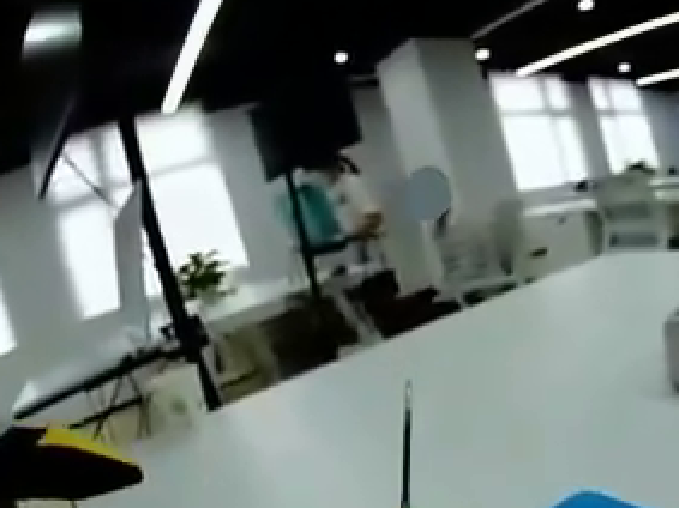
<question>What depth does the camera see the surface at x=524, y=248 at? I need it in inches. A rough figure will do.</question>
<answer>143 inches.</answer>
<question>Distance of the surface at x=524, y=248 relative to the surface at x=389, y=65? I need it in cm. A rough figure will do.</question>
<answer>206 centimetres.</answer>
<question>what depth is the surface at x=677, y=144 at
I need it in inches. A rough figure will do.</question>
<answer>218 inches.</answer>
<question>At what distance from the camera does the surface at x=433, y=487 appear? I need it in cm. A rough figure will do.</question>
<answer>33 centimetres.</answer>
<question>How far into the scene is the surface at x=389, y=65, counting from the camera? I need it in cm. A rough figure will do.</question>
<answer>439 centimetres.</answer>
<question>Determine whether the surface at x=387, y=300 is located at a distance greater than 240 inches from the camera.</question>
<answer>No.</answer>
